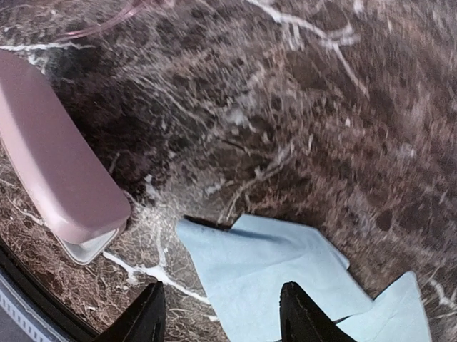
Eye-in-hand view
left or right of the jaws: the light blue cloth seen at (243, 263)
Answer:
right
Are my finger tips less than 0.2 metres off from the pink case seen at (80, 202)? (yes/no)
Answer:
yes
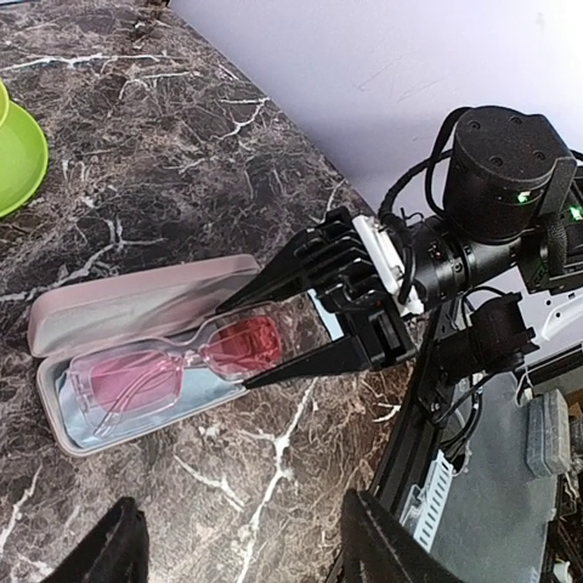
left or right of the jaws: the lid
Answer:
left
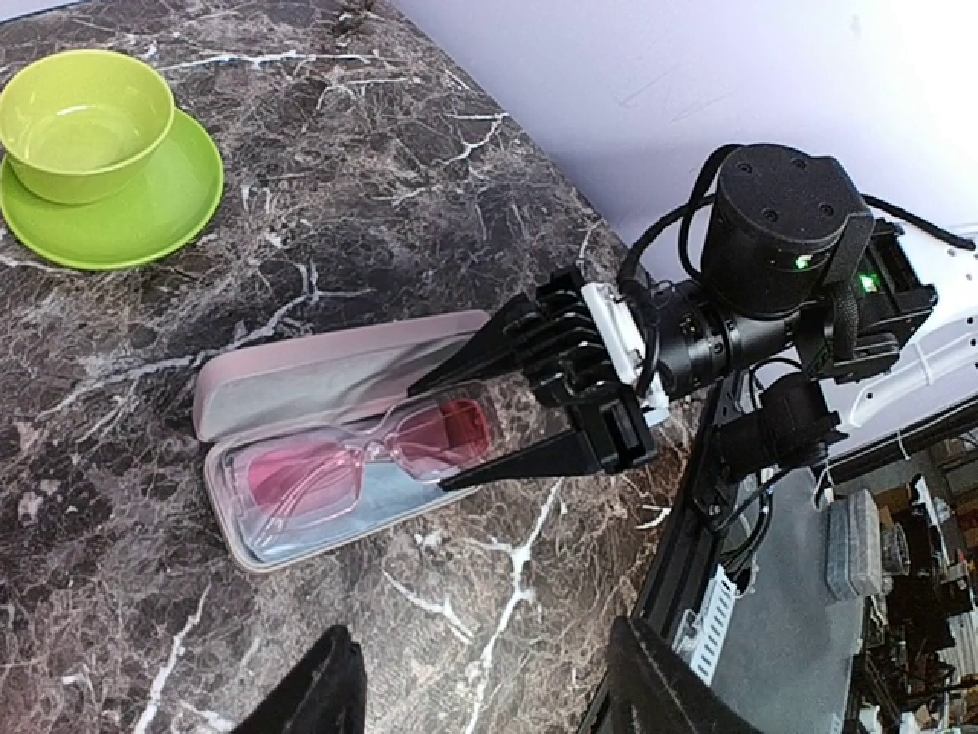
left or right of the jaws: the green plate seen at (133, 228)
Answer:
left
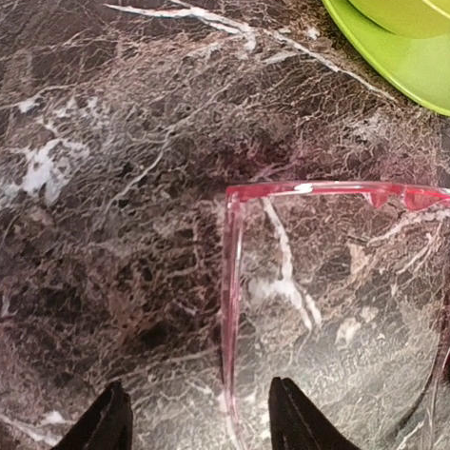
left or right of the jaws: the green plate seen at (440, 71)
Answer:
right
